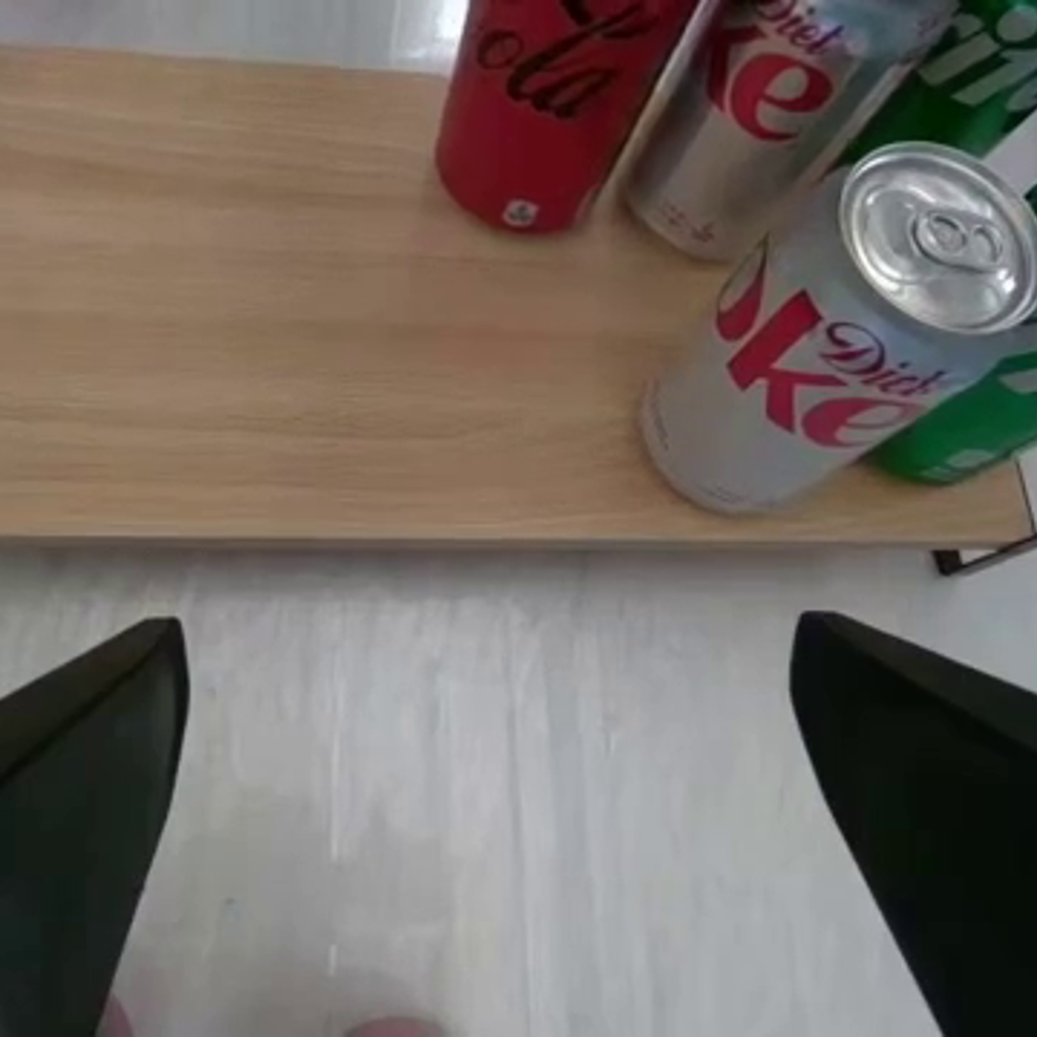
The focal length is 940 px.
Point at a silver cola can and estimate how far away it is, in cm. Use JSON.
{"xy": [874, 298], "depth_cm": 21.7}
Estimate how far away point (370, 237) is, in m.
0.34
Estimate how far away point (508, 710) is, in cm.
33.8
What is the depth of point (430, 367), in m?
0.32
